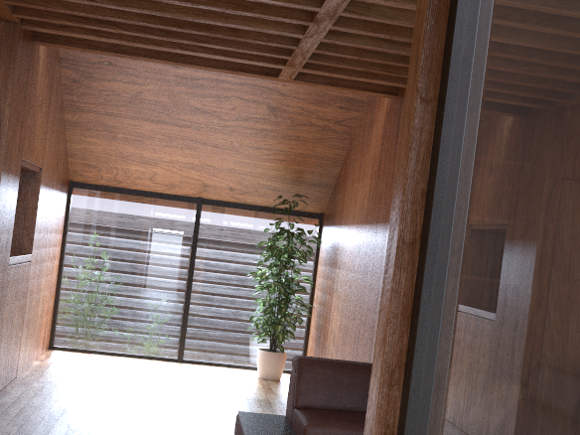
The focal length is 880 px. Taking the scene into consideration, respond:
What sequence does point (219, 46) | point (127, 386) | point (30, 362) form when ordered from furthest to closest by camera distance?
point (30, 362) > point (127, 386) > point (219, 46)

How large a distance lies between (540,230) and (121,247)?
7073 millimetres

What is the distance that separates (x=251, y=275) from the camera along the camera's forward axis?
306 inches

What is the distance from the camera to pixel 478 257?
5.66ft

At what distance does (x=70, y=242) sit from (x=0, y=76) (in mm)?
3189

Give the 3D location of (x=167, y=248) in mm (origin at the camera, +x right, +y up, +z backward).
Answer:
(-1147, -295, -8275)

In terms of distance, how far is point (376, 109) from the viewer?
21.5 feet

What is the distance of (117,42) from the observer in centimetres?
534

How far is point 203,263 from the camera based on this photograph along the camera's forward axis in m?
8.31

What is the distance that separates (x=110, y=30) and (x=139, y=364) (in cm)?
365

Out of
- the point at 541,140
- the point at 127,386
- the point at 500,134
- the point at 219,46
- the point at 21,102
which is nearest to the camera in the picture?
the point at 541,140

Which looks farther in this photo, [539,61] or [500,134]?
[500,134]

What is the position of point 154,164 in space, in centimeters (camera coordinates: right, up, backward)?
(-120, 47, -788)

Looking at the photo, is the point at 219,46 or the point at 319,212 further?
the point at 319,212

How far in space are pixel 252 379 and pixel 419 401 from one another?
19.2ft

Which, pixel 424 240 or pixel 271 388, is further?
pixel 271 388

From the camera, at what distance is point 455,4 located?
6.64 feet

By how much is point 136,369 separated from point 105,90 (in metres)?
2.35

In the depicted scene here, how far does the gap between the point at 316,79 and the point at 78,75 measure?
6.95 ft

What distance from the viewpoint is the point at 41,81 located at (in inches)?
240

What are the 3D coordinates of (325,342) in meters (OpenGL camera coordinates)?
(0.30, -1.06, -7.46)

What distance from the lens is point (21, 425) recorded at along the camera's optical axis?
5.04 m

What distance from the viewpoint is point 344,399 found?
4966mm
